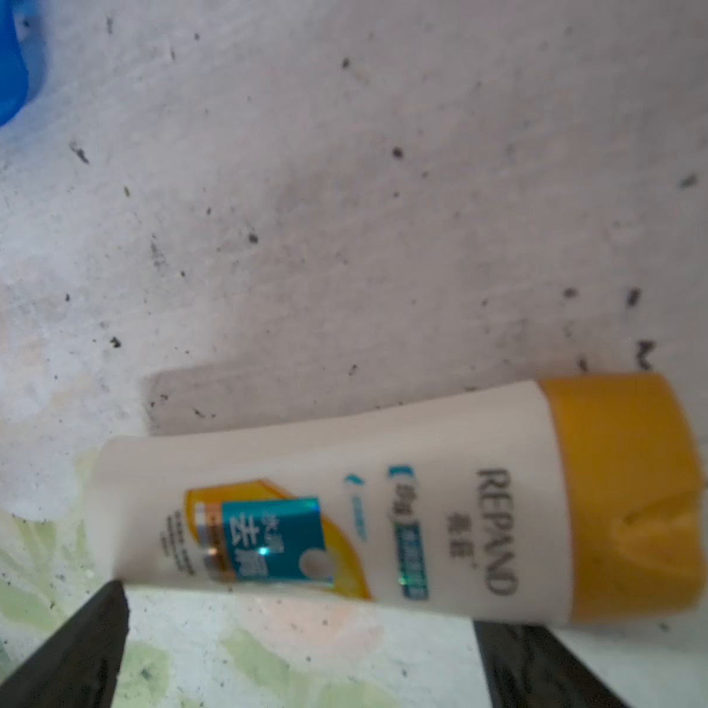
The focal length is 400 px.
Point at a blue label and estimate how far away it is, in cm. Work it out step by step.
Pixel: (275, 532)
Opposite edges: (275, 500), (279, 581)
Span in pixels = √((279 - 275)² + (581 - 500)²) = 81 px
Real span ≈ 1.7 cm
Depth = focal length × real span / span in pixels = 400 × 1.7 / 81 = 8.4 cm
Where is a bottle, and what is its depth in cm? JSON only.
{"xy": [511, 502], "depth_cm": 6.7}
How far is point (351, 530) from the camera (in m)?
0.077
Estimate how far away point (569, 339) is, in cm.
8.2
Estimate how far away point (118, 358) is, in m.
0.118
